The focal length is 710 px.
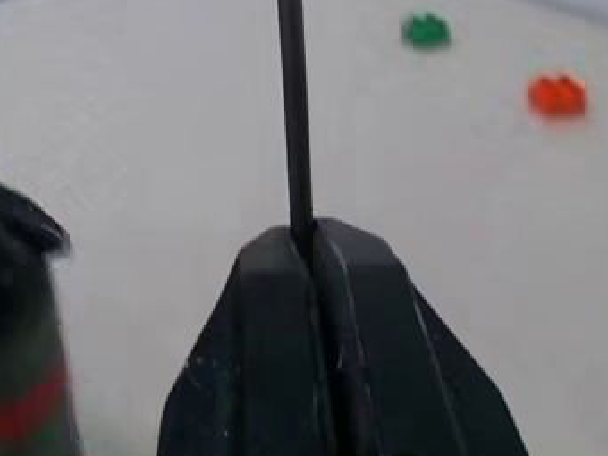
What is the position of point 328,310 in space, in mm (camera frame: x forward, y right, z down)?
(76, 2, 9)

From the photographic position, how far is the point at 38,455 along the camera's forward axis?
0.174 metres

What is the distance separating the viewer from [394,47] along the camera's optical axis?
2.116 feet

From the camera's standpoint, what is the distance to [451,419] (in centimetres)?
6.5

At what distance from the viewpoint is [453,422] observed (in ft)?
0.211

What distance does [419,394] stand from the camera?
0.065m

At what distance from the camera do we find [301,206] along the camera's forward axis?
3.72 inches

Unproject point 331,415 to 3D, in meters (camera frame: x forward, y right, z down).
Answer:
(0.065, 0.002, 0.017)

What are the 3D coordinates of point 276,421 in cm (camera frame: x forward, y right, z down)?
(6.2, -0.3, 1.7)

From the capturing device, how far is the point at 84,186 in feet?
1.559

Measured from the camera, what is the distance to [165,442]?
0.063 meters

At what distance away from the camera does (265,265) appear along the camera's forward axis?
0.260 feet

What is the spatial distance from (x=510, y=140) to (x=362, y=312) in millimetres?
471
